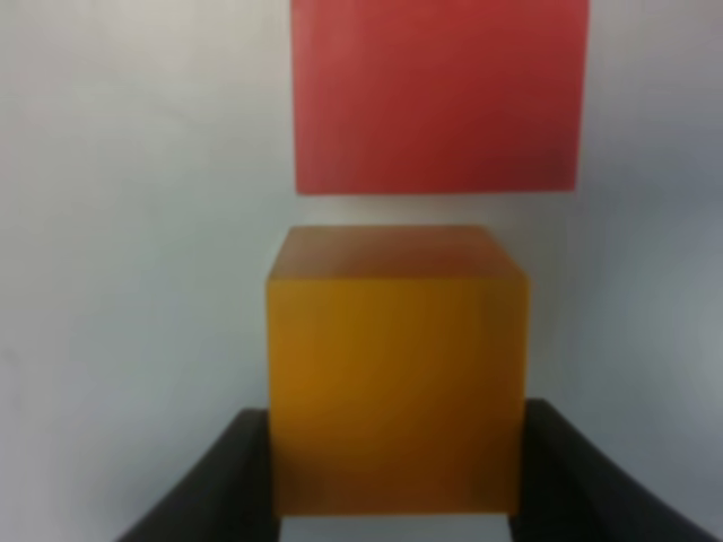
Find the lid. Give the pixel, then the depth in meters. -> Not in frame
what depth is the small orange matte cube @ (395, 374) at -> 0.104 meters
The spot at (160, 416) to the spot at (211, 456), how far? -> 0.041 meters
